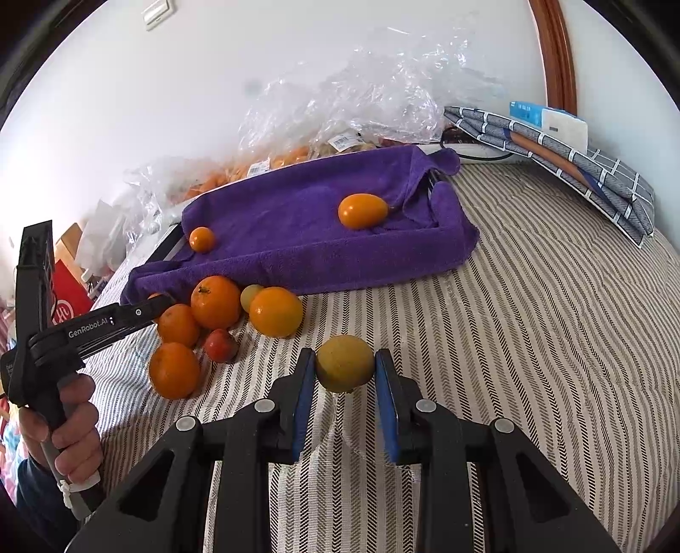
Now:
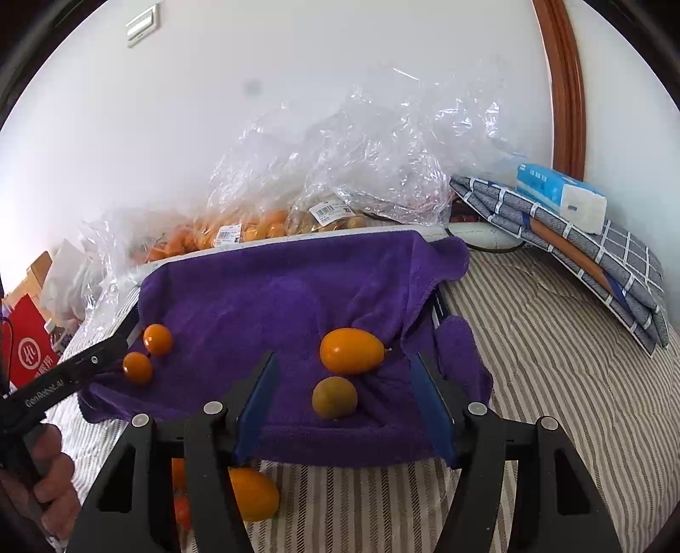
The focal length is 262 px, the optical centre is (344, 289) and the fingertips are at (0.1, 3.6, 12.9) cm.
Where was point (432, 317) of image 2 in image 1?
[427, 194]
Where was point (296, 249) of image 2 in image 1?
[318, 166]
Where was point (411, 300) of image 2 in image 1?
[410, 183]
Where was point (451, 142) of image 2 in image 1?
[436, 76]
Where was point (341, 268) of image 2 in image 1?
[356, 175]
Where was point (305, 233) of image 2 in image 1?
[325, 156]
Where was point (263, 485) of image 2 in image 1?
[284, 295]
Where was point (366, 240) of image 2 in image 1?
[375, 153]
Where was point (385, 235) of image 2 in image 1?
[390, 150]
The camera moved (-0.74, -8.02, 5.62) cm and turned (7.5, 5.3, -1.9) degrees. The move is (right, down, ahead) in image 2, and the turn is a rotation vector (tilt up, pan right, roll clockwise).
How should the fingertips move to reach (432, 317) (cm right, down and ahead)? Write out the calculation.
In image 1: (427, 194)
Lens distortion: too large to triangulate
Depth by eye ≈ 19.5 cm
Right of the camera ≈ 6.8 cm
Down from the camera ≈ 2.2 cm
From the fingertips = (right, down, depth) − fingertips = (6.8, 2.2, 19.5) − (0.1, 3.6, 12.9) = (6.7, -1.4, 6.6) cm
Would the fingertips close on that exact spot? no
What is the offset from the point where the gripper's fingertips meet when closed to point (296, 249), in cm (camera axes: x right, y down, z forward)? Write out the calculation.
In image 1: (318, 166)
Lens distortion: too large to triangulate
Depth by eye ≈ 28.3 cm
Right of the camera = (x − centre x) × depth / focal length = (296 − 344) × 28.3 / 262 = -5.2 cm
Down from the camera = (y − centre y) × depth / focal length = (249 − 289) × 28.3 / 262 = -4.3 cm
From the fingertips = (right, down, depth) − fingertips = (-5.2, -4.3, 28.3) − (0.1, 3.6, 12.9) = (-5.3, -7.9, 15.4) cm
Would the fingertips close on that exact spot? no
